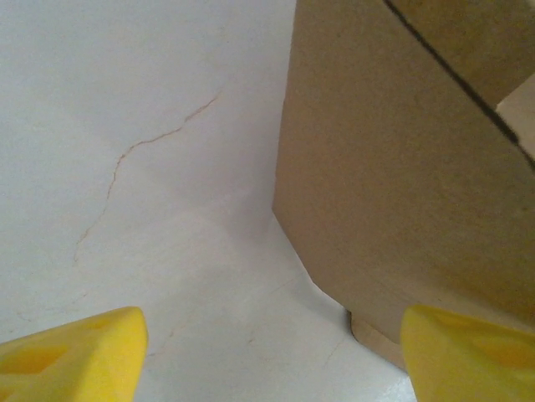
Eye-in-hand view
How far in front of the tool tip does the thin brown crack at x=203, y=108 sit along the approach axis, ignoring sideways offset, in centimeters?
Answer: 14.4 cm.
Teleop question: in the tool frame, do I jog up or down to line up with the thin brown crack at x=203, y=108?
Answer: Up.
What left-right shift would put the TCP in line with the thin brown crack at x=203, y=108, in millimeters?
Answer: Left by 44 mm.
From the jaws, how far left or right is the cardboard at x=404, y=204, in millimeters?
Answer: Right by 34 mm.
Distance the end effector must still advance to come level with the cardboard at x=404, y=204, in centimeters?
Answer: 0.7 cm.
